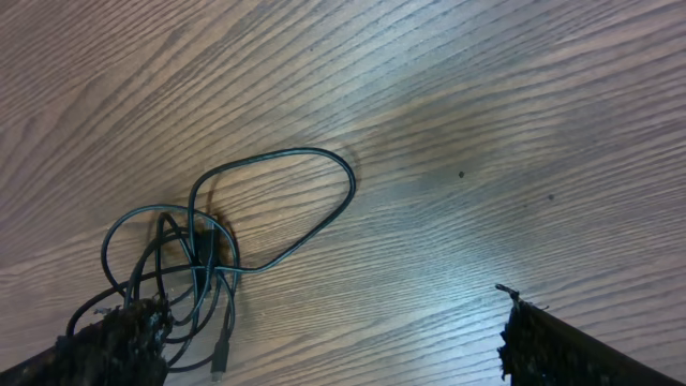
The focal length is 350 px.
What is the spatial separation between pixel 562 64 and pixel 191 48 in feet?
0.866

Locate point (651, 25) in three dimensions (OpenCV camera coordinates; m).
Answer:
(0.182, -0.097, 0.202)

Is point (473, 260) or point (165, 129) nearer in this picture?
point (473, 260)

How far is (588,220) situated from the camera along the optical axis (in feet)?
0.788

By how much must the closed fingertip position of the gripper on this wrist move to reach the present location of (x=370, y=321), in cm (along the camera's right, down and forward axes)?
(2.7, 7.9, 21.0)

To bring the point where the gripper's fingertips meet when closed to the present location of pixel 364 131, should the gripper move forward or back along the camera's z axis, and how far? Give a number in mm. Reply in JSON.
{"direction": "forward", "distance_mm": 163}

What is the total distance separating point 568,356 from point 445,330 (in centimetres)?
23.9

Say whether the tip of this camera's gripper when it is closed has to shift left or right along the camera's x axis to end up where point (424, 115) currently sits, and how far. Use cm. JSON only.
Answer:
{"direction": "right", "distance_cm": 6.0}

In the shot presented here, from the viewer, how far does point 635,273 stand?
243 millimetres

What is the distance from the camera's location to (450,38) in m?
0.228

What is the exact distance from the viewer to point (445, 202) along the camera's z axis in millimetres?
259

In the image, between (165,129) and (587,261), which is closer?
(587,261)

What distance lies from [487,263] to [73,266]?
0.413 m

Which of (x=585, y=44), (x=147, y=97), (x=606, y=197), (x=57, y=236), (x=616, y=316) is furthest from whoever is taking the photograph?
(x=57, y=236)

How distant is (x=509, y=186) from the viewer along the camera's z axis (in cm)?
24.6

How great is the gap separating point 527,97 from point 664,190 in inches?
4.22

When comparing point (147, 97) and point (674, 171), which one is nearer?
point (674, 171)

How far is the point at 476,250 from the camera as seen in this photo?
26.5 cm

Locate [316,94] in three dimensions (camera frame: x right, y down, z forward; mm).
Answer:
(-17, -72, 258)

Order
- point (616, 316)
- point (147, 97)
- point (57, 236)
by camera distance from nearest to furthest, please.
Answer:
point (616, 316) → point (147, 97) → point (57, 236)

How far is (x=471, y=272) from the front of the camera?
0.888 ft

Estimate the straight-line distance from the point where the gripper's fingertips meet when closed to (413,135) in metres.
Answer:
0.181

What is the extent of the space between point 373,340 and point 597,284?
7.11 inches

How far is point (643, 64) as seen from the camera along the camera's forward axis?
20.8 cm

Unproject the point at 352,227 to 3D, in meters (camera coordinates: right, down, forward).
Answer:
(0.010, 0.030, 0.283)

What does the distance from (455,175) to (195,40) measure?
22.2cm

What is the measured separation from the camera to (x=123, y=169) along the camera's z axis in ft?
1.044
